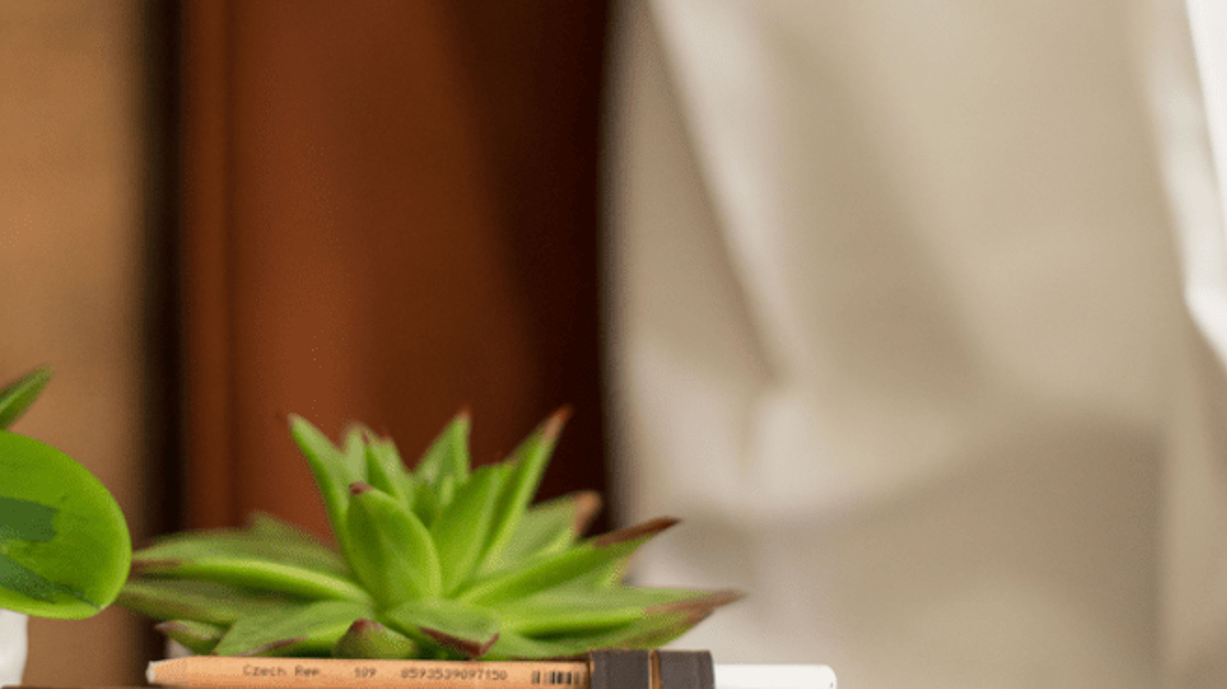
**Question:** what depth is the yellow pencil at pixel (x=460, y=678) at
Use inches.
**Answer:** roughly 13.6 inches

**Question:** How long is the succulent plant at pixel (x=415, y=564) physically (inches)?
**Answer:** roughly 6.7 inches

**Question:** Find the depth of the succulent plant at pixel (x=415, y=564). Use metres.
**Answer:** roughly 0.395 metres

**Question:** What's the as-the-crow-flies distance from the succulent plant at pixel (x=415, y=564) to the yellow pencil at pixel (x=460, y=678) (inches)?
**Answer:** roughly 2.1 inches

